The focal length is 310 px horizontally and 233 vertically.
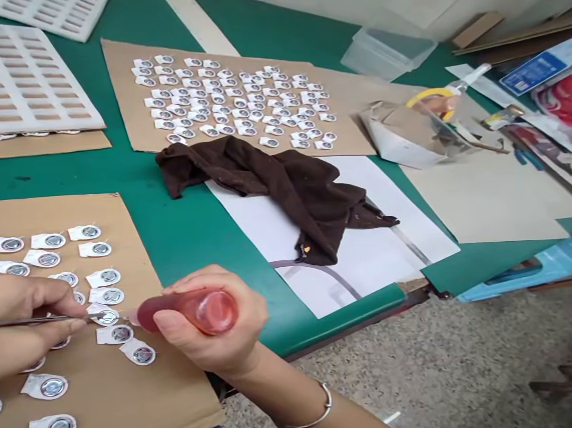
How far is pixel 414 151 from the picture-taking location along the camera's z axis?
67.8cm

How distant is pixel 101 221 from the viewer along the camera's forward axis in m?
0.288

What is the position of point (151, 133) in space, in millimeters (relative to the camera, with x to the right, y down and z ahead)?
(-181, -147, 421)

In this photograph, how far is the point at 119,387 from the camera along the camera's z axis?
0.188m

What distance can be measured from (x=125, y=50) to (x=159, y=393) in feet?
2.098

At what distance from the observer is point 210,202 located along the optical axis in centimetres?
39.8

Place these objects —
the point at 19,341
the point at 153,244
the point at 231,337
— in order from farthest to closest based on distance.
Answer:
the point at 153,244 > the point at 231,337 > the point at 19,341

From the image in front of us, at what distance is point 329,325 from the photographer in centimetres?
35.8

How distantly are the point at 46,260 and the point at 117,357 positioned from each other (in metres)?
0.132

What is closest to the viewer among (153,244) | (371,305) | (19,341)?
(19,341)

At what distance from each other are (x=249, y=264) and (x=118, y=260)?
0.147 meters

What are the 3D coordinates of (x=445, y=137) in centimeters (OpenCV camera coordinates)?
(29.6, -19.1, 80.4)

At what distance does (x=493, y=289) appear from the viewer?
2066 millimetres

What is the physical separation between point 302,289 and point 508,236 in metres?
0.524

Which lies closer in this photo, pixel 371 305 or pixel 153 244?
pixel 153 244

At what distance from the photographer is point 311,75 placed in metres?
0.714

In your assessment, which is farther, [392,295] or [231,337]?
[392,295]

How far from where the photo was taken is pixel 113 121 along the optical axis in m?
0.405

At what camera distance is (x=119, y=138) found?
0.388 m

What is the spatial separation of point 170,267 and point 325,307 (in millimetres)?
189

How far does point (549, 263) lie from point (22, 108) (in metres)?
2.218

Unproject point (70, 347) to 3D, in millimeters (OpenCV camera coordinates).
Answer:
(-164, 137, 191)
